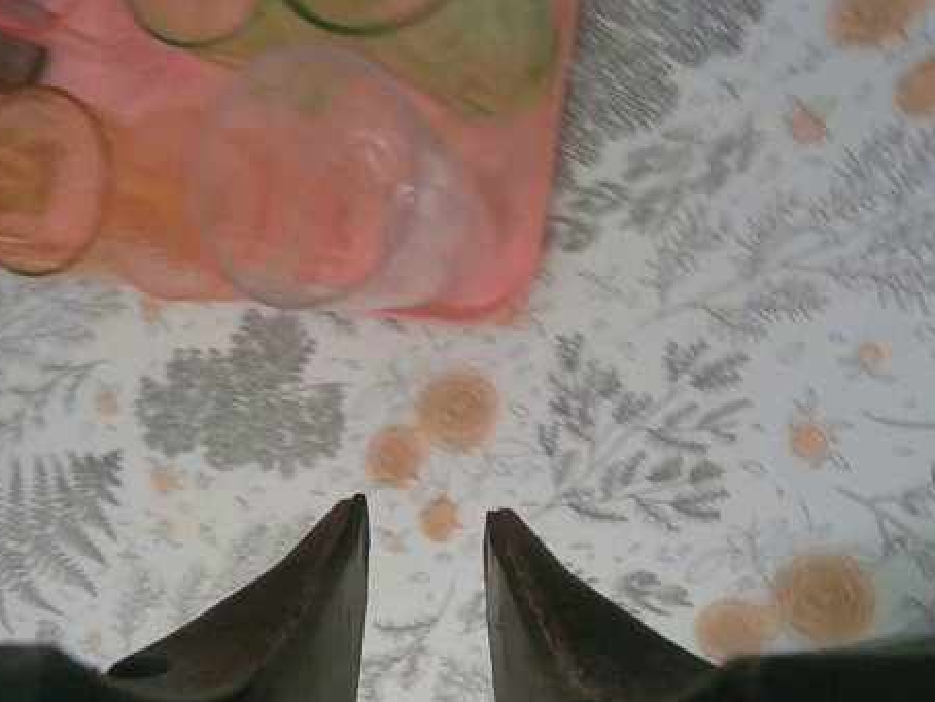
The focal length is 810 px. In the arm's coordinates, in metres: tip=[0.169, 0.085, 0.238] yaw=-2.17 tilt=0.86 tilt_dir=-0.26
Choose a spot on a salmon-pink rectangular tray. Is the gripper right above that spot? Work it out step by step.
Salmon-pink rectangular tray: at (509, 155)
Going straight down, the gripper lands at: (616, 431)
Gap right in the image ~ -0.050 m
Gap up in the image ~ 0.127 m
Image right, in the arm's axes = (cos(yaw), sin(yaw)) = (cos(-2.17), sin(-2.17)) = (-0.564, -0.826)
Image up, in the arm's axes = (-sin(yaw), cos(yaw)) = (0.826, -0.564)
Move = gap right * image right + gap up * image up = -0.050 * (-0.564, -0.826) + 0.127 * (0.826, -0.564) = (0.133, -0.030) m
Target = tip + move = (0.169, 0.085) + (0.133, -0.030) = (0.302, 0.055) m
Length of the move = sqrt(0.133**2 + (-0.030)**2) = 0.136 m
Lined up (within 0.02 m)? 0.136 >= 0.02, so no
